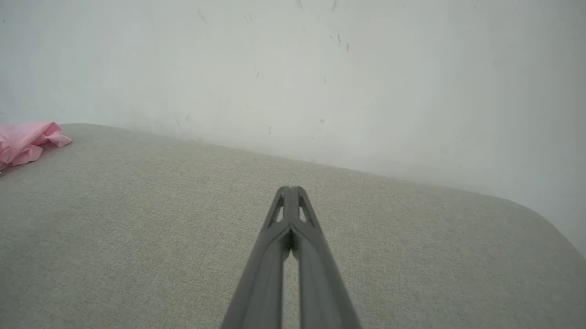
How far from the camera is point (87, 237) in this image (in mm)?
242

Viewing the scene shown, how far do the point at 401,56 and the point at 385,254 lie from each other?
0.339 m

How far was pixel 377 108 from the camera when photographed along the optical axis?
461 mm

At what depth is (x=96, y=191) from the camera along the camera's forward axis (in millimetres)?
304

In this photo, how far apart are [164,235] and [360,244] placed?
0.742 ft

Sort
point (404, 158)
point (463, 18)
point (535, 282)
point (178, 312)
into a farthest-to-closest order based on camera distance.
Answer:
1. point (404, 158)
2. point (463, 18)
3. point (535, 282)
4. point (178, 312)

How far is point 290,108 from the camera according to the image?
0.509 meters

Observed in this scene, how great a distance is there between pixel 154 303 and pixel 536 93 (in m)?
0.626

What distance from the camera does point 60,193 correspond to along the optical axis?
0.296 metres

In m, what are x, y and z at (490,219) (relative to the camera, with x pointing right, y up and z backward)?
(0.307, -0.087, -0.338)

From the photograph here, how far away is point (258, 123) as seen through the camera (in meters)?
0.552

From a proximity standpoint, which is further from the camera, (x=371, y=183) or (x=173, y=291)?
(x=371, y=183)

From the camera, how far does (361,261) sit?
248 millimetres

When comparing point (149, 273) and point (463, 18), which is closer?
point (149, 273)

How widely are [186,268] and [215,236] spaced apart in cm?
4.3

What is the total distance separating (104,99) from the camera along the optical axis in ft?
2.089

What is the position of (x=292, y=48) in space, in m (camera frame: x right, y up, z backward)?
(0.003, 0.224, -0.439)

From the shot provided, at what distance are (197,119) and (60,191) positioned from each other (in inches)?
13.28

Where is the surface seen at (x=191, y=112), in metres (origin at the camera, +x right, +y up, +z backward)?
(-0.257, 0.131, -0.584)

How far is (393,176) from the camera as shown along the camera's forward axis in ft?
1.756

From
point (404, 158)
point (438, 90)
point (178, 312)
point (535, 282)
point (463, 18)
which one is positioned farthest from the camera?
point (404, 158)

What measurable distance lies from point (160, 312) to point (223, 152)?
288mm

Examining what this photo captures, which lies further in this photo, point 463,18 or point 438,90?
point 438,90
